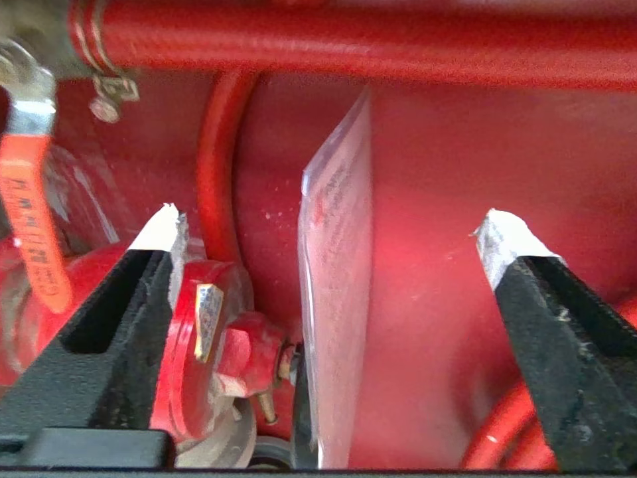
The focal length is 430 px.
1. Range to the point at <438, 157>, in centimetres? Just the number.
23.2
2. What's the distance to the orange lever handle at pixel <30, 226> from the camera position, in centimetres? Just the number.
15.5
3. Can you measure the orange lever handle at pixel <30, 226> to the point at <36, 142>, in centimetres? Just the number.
3.2
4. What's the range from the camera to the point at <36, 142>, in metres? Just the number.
0.146
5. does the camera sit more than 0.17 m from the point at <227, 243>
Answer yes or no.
yes
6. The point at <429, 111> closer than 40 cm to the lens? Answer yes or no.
yes
